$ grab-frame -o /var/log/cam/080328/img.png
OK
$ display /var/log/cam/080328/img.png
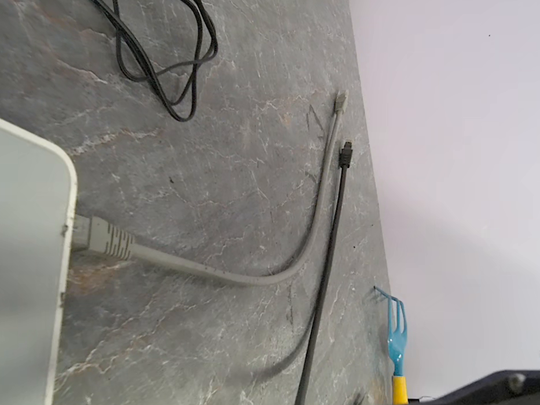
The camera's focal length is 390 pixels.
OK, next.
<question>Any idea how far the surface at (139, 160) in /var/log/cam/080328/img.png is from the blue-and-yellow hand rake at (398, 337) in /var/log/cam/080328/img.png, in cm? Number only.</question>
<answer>45.3</answer>
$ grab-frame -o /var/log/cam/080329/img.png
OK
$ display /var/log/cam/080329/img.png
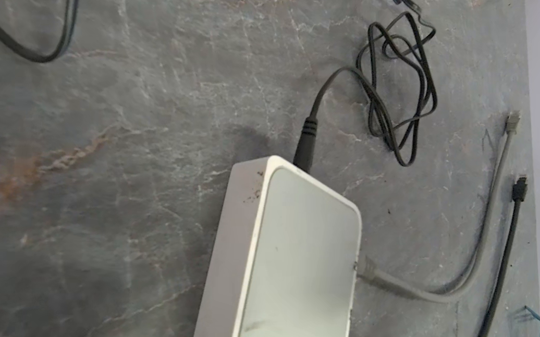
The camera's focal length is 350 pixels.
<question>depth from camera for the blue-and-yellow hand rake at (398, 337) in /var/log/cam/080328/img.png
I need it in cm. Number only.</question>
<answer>52.6</answer>
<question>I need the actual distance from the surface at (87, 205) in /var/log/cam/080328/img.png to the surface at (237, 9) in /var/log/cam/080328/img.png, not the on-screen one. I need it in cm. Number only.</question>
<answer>21.1</answer>
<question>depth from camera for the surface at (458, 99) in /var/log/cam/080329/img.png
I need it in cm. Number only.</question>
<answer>35.9</answer>
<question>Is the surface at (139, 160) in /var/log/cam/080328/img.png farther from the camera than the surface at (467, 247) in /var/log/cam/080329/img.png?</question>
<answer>nope</answer>
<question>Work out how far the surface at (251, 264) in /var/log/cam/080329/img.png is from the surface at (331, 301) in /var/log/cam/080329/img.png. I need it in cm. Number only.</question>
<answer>5.1</answer>
